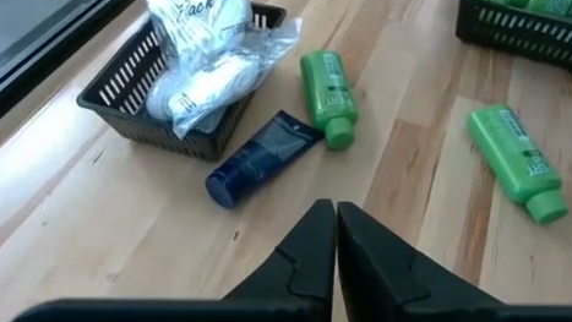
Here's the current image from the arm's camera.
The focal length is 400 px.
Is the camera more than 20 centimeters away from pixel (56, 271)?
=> Yes.
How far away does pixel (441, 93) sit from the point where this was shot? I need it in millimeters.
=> 363 millimeters.
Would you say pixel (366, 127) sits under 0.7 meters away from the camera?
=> Yes.
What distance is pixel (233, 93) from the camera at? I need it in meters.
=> 0.262 meters.
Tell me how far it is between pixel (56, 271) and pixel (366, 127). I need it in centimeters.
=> 25.9 centimeters.
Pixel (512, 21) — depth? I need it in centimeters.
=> 36.1 centimeters.
